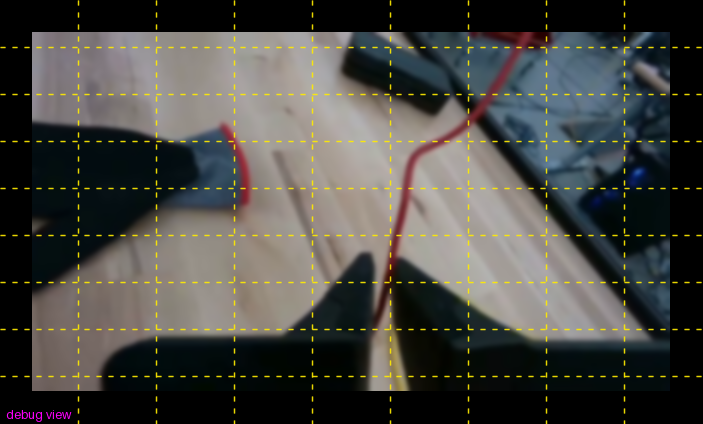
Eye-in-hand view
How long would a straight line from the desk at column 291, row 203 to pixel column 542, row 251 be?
About 30.8 cm
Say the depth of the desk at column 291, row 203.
About 27.9 cm
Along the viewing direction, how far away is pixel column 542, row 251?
About 38.7 cm
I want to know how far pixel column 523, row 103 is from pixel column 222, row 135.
About 330.8 cm
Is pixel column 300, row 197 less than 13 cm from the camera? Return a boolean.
False
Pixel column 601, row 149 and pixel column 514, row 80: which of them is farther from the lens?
Pixel column 514, row 80
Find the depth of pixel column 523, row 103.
About 294.7 cm
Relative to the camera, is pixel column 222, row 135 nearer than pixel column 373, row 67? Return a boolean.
True
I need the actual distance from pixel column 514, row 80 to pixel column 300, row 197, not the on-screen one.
About 363.0 cm
